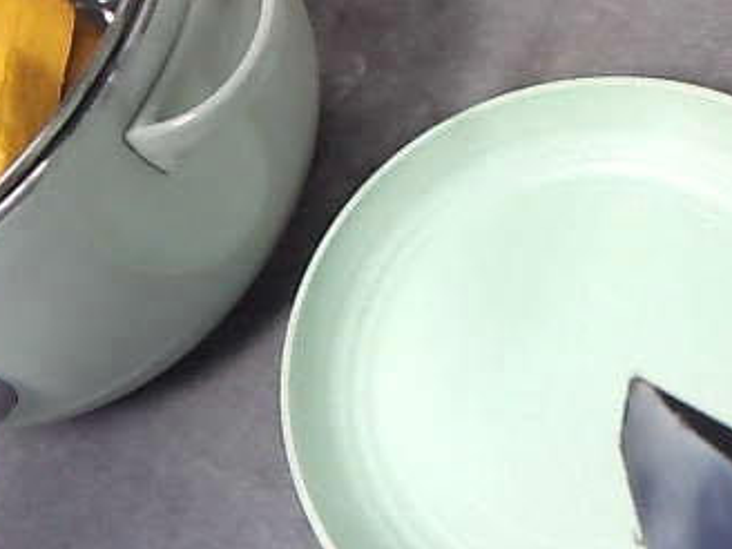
In this picture, how far from the camera is the plate @ x=469, y=371?
Answer: approximately 36 centimetres
How far away does point x=253, y=436 sit from the point where this was shot?
Answer: approximately 38 centimetres
depth from camera for the corn @ x=12, y=68
Answer: approximately 38 centimetres
Is the gap between the camera and point x=282, y=362 smaller than 20 centimetres?
Answer: no
Tell me how far into the scene point x=670, y=271 sits, measured from the camera.
Answer: approximately 34 centimetres
What's the range from the camera to point x=710, y=297?
Answer: approximately 34 centimetres
